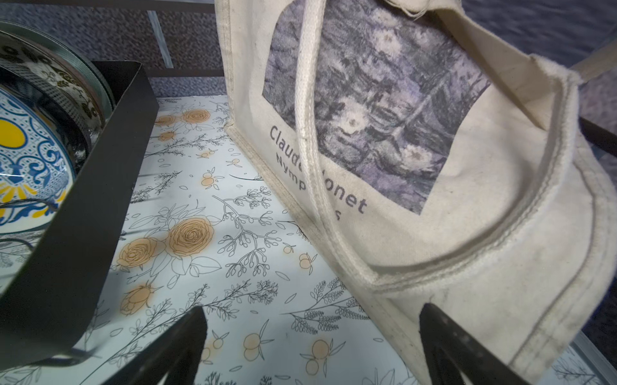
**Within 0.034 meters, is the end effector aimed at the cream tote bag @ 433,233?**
no

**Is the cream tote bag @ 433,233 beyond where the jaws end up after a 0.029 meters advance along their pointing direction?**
yes

